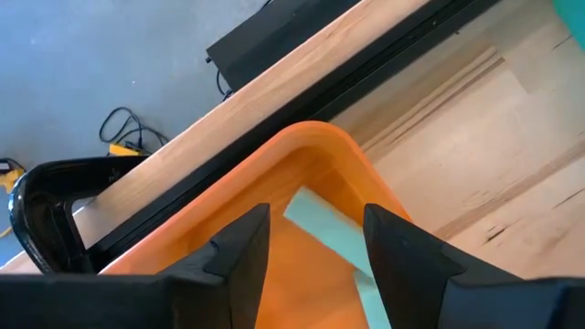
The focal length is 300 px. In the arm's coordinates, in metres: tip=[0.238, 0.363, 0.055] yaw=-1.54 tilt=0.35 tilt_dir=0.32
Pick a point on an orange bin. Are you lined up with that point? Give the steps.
Orange bin: at (312, 156)
Going straight down, the gripper lands at: (323, 206)
Offset right in the picture ≈ -0.006 m
Offset up in the picture ≈ 0.024 m
Picture right, in the arm's axes = (cos(yaw), sin(yaw)) = (cos(-1.54), sin(-1.54)) = (0.031, -1.000)
Picture up, in the arm's axes = (-sin(yaw), cos(yaw)) = (1.000, 0.031)
Move = offset right · picture right + offset up · picture up = -0.006 · (0.031, -1.000) + 0.024 · (1.000, 0.031) = (0.024, 0.007) m
Target = tip + move = (0.238, 0.363) + (0.024, 0.007) = (0.262, 0.370) m
Length of the move = √(0.024² + 0.007²) = 0.025 m
Lined up (within 0.02 m)? 0.025 ≥ 0.02, so no
